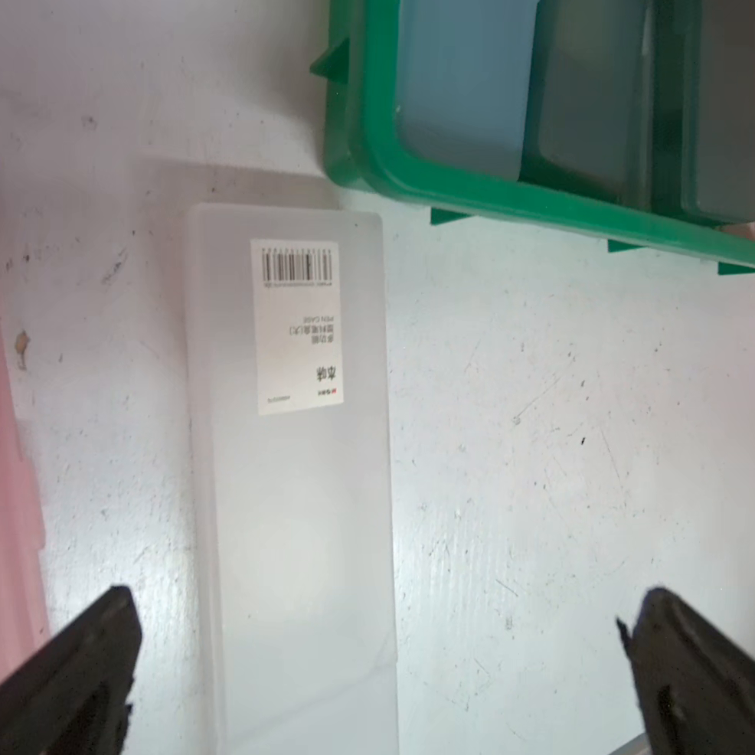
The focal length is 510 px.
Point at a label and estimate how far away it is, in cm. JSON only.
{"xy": [297, 269], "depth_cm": 17.6}
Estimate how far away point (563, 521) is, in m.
0.290
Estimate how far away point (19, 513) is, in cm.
15.2
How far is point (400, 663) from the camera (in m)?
0.234
